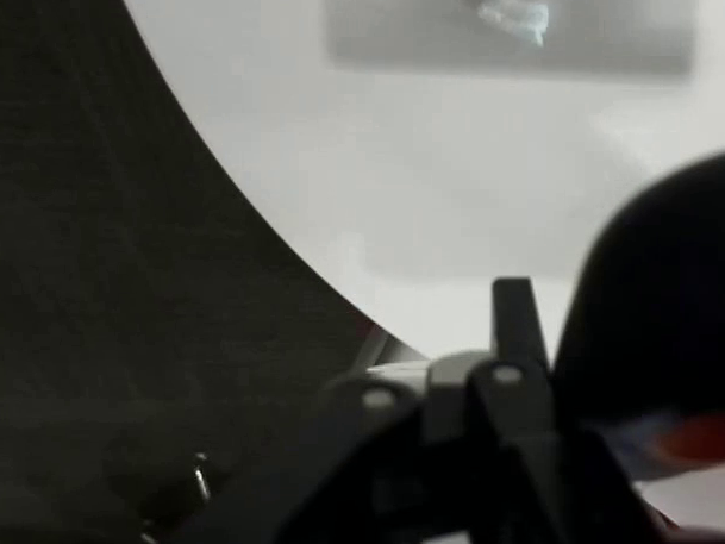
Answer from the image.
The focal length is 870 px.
The nearer to the camera, of the spot at 63,211 and the spot at 12,341, is the spot at 63,211.
Between the spot at 287,304 and the spot at 177,430, the lens is nearest to the spot at 287,304.
Straight-line distance, the spot at 182,412 to the spot at 287,304: 0.5 m.
Comparing how far the spot at 636,2 and the spot at 186,461 are from the camera, the nearer is the spot at 636,2.
The real-world distance between the spot at 12,341 and the spot at 177,430 is approximately 0.5 m.
Looking through the camera, the spot at 182,412 is about 2.1 m away.
Taking depth into account, the spot at 636,2 and the spot at 186,461 are 2.1 m apart.
